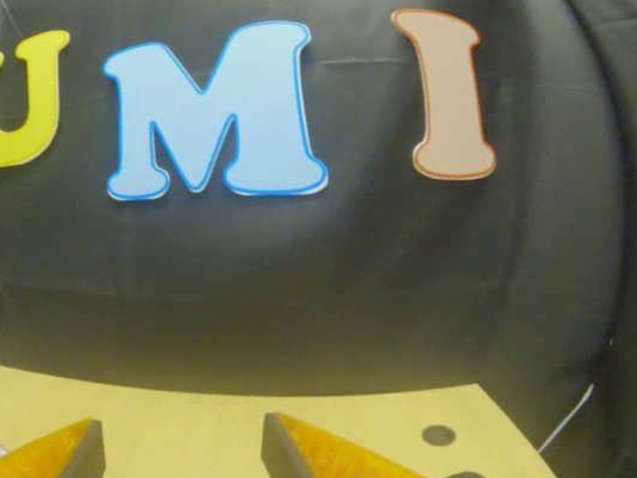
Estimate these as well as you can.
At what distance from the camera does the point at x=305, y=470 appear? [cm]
~10.5 cm.
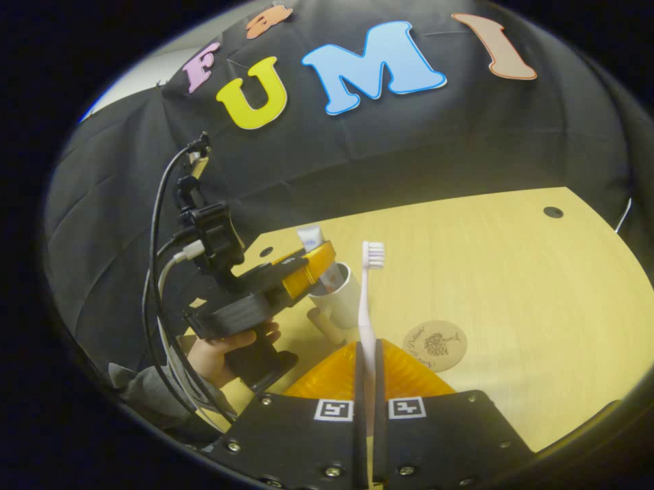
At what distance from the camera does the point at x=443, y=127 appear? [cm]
~41.4 cm.
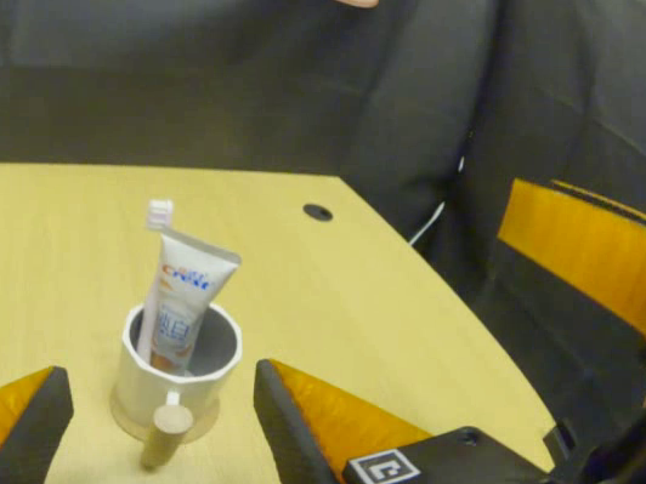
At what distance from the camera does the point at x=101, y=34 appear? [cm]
~44.8 cm.
